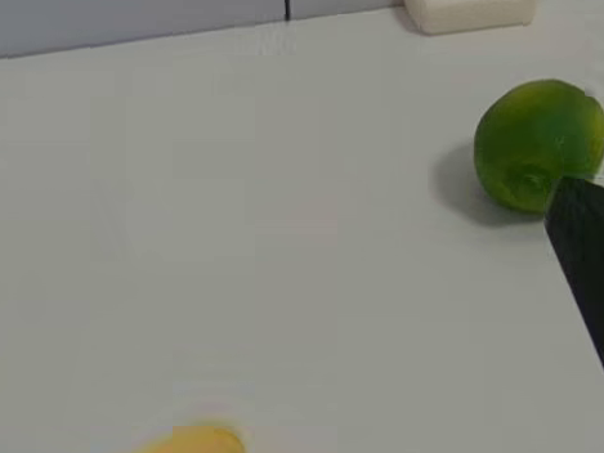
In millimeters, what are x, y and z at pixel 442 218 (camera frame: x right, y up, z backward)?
(76, 4, -478)

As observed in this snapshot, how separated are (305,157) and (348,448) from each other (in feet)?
0.716

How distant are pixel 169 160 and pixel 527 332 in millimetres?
244

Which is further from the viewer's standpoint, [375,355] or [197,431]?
[375,355]

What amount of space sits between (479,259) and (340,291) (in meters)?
0.077

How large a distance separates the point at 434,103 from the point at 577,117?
0.454 ft

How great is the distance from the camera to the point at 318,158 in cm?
52.6

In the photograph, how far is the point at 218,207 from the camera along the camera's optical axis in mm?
491

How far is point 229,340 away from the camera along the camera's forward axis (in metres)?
0.409

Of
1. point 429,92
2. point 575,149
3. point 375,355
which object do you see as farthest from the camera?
point 429,92

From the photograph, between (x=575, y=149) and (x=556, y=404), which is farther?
(x=575, y=149)

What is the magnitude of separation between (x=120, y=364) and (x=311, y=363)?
0.092 metres

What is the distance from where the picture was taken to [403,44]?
2.084 feet

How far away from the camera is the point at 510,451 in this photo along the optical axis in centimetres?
36.0

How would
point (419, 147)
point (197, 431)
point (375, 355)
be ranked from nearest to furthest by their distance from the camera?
point (197, 431) → point (375, 355) → point (419, 147)

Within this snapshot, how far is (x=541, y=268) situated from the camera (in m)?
0.447

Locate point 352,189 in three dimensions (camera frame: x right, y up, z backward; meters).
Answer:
(0.028, 0.022, -0.501)

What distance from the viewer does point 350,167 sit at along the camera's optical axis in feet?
1.697

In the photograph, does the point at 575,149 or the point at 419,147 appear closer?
the point at 575,149

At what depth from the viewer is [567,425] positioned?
370mm

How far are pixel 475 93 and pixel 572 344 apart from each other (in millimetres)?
226

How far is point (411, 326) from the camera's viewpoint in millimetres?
415

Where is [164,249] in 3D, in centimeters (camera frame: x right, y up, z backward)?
(-7.8, -1.3, -46.2)
